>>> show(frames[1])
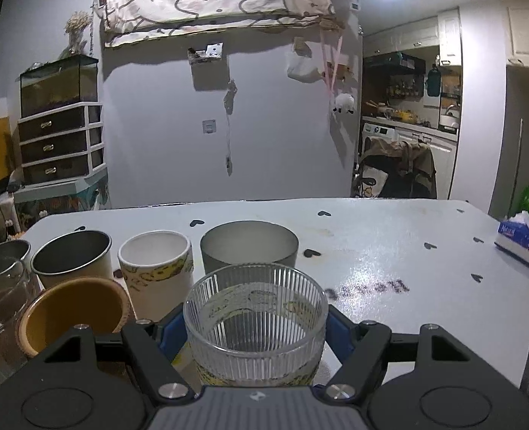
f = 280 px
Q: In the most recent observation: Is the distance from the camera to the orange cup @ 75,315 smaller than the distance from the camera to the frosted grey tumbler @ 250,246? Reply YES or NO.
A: YES
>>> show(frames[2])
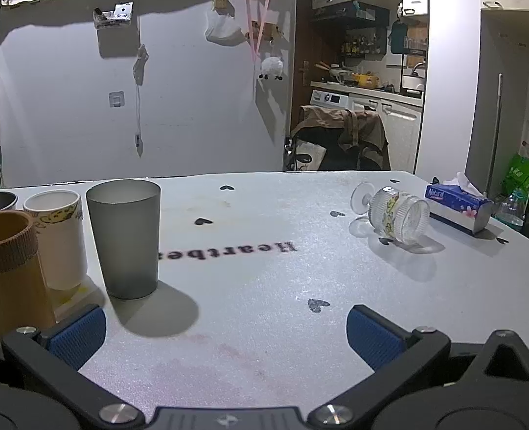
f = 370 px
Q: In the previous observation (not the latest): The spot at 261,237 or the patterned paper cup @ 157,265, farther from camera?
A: Between the spot at 261,237 and the patterned paper cup @ 157,265, the more distant from the lens is the spot at 261,237.
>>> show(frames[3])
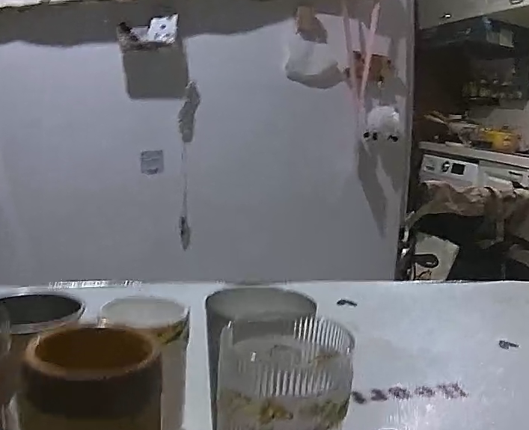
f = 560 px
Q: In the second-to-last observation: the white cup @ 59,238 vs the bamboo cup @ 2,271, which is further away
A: Looking at the white cup @ 59,238 and the bamboo cup @ 2,271, the one further back is the white cup.
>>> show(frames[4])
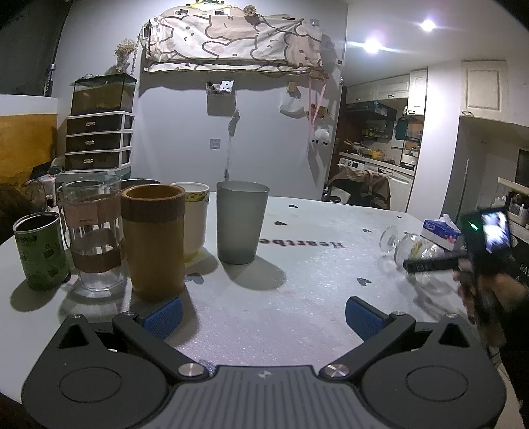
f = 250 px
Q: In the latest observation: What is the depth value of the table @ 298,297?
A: The table @ 298,297 appears at a camera distance of 0.309 meters.
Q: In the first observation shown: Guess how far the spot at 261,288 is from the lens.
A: The depth of the spot at 261,288 is 0.160 meters.
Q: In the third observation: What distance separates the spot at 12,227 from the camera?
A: Looking through the camera, the spot at 12,227 is about 1.290 meters away.
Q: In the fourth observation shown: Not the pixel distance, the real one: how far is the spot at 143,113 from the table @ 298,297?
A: The direct distance between the spot at 143,113 and the table @ 298,297 works out to 1.284 meters.
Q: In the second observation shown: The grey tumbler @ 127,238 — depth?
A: The grey tumbler @ 127,238 sits 0.335 meters from the camera.
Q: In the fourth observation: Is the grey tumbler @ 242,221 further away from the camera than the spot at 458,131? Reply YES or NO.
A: NO
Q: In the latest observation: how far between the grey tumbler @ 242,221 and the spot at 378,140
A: The distance separating the grey tumbler @ 242,221 and the spot at 378,140 is roughly 3.457 meters.
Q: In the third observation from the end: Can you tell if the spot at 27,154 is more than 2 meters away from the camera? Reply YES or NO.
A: NO
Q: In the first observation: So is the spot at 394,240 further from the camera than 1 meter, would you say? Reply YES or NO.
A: NO
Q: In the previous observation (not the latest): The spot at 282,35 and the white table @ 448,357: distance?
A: Going straight from the spot at 282,35 to the white table @ 448,357 covers 0.991 meters.
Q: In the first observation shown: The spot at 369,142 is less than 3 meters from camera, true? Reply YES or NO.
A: YES
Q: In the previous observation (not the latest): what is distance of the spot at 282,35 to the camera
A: From the lens, the spot at 282,35 is about 1.353 meters away.
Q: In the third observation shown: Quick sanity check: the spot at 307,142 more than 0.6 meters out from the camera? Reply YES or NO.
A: YES
